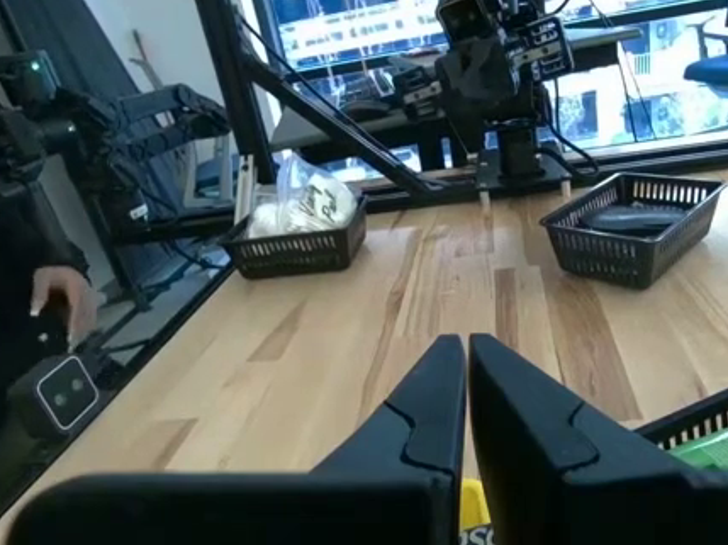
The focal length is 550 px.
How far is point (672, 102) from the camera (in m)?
3.358
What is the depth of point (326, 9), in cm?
340.7
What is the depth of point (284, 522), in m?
0.035
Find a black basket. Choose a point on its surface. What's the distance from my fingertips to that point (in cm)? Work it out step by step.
Where the fingertips would meet: at (475, 352), depth: about 10.9 cm
Black basket: at (618, 258), depth: about 46.4 cm
Ahead = object depth - fingertip depth = 46.4 - 10.9 = 35.5 cm
Right of the fingertips: about 15.5 cm
Down from the fingertips: about -1.8 cm
Total distance = sqrt(ahead^2 + right^2 + down^2) = sqrt(35.5^2 + 15.5^2 + (-1.8)^2) = 38.8 cm
